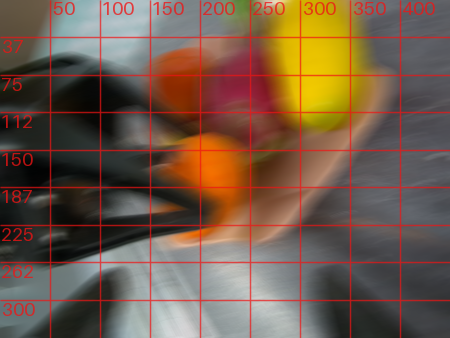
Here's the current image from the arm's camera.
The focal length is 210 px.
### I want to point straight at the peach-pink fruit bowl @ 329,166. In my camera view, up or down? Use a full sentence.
The gripper, to aim squarely at the peach-pink fruit bowl @ 329,166, must move in the image up.

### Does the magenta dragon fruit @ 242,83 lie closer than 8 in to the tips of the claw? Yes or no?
yes

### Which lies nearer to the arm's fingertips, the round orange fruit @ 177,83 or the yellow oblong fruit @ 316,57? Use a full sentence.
Between the round orange fruit @ 177,83 and the yellow oblong fruit @ 316,57, the end effector is closest to the yellow oblong fruit.

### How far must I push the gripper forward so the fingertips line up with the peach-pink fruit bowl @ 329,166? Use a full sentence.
Along where the gripper points, the separation between its tips and the peach-pink fruit bowl @ 329,166 is 2.4 in.

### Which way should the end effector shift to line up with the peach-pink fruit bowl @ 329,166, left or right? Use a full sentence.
For alignment with the peach-pink fruit bowl @ 329,166, the direction of travel is right.

